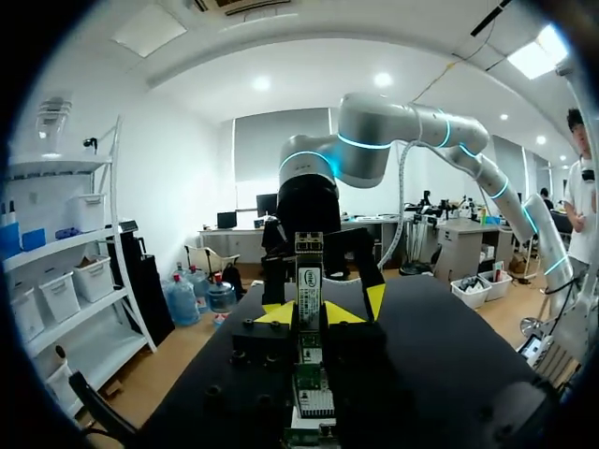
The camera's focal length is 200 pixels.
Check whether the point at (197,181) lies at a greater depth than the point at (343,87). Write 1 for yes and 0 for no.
1

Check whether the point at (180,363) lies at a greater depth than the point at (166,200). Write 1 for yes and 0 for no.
0

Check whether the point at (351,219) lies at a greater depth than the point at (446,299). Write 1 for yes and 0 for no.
1

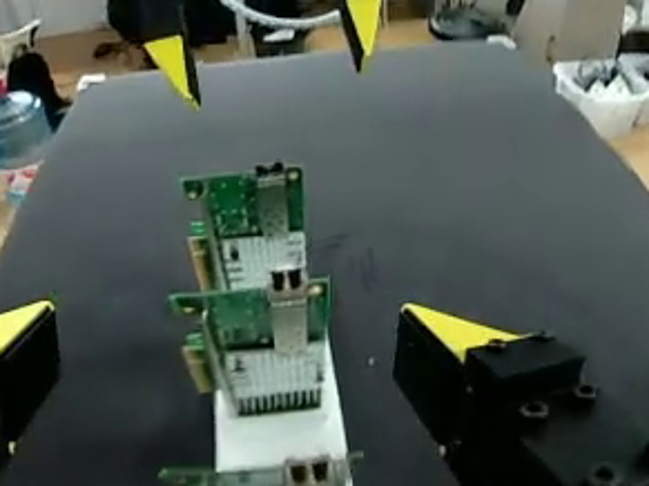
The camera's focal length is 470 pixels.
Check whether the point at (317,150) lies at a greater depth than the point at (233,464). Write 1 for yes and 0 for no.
1

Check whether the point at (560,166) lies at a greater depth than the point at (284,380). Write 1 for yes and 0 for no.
1

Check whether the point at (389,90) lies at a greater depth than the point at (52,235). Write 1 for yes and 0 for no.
1

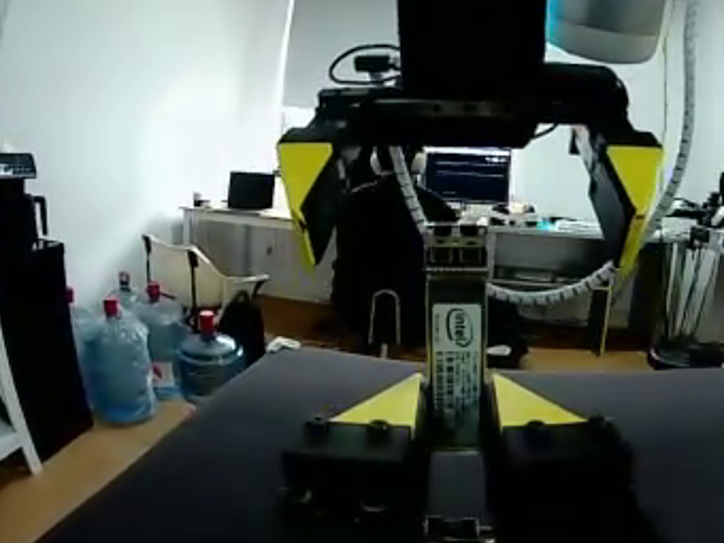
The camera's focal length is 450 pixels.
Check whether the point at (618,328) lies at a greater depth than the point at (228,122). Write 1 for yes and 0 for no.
0

